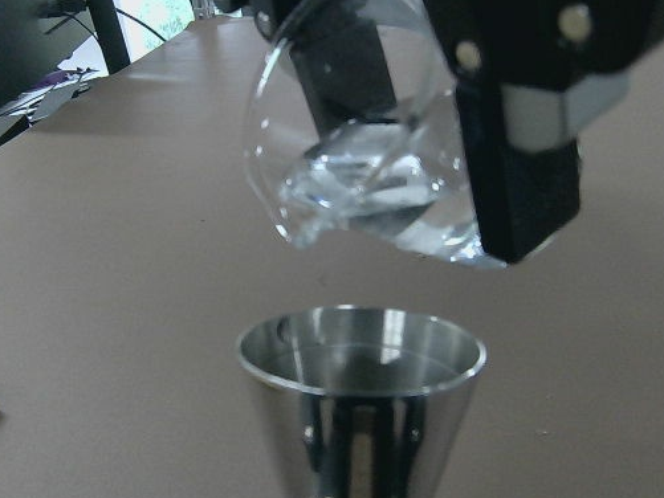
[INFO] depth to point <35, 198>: 620 millimetres
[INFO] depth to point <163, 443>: 339 millimetres
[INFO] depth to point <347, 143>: 124 millimetres
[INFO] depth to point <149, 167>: 656 millimetres
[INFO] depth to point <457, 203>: 119 millimetres
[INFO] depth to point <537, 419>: 331 millimetres
